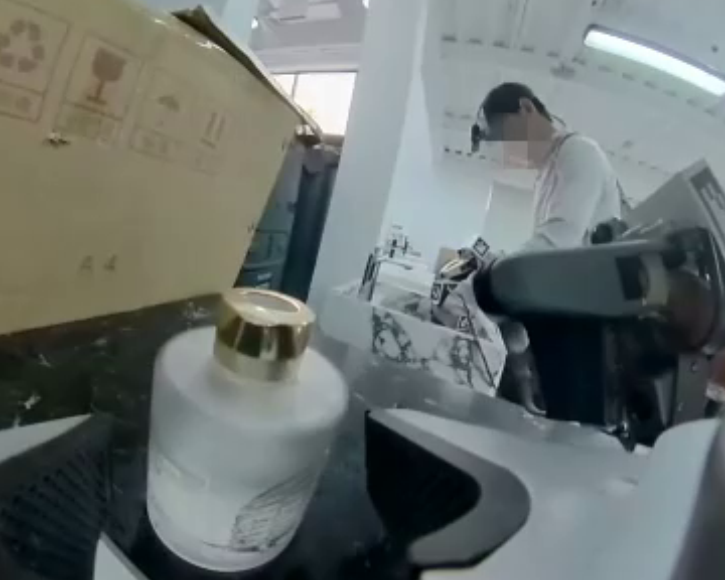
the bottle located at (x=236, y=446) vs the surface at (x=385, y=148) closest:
The bottle located at (x=236, y=446).
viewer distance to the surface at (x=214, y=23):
17.6 centimeters.
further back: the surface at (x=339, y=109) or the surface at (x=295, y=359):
The surface at (x=339, y=109).
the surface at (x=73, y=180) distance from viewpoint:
13.6 centimeters.
